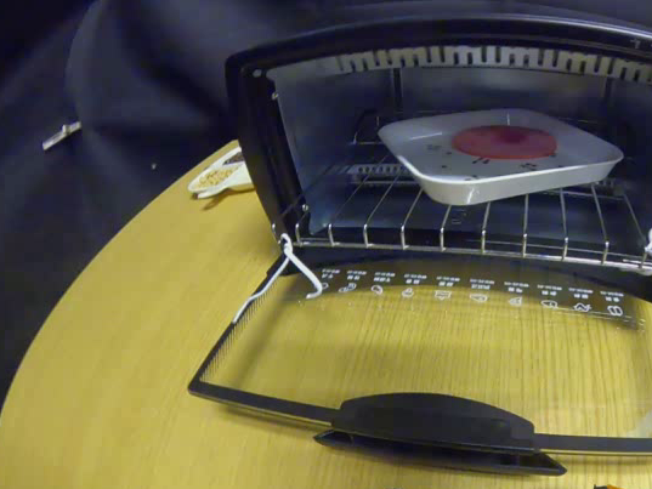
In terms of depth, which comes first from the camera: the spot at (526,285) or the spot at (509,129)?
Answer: spot at (526,285)
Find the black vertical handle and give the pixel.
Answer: No black vertical handle visible
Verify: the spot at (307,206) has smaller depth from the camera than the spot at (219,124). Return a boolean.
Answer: True
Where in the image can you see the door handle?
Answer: (432,424)
